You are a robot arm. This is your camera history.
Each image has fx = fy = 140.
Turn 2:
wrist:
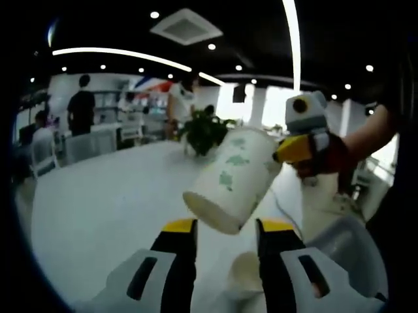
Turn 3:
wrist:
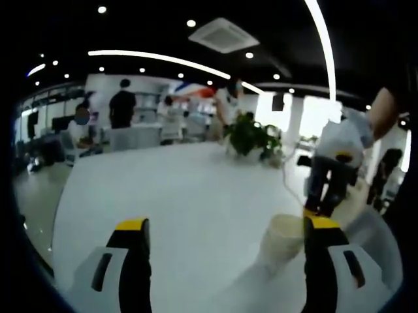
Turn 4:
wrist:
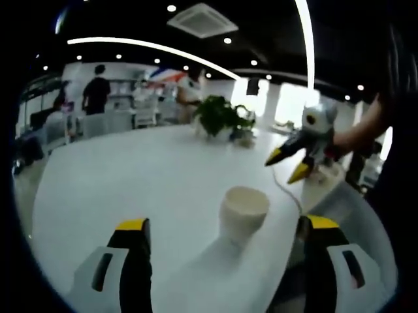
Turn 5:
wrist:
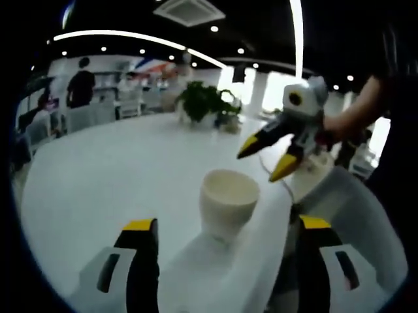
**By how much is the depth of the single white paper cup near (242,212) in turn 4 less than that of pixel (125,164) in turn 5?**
177 millimetres.

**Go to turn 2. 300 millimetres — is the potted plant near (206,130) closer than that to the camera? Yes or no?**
No.

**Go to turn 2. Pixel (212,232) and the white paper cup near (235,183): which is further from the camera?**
Pixel (212,232).

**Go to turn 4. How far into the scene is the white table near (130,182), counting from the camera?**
Roughly 362 millimetres.

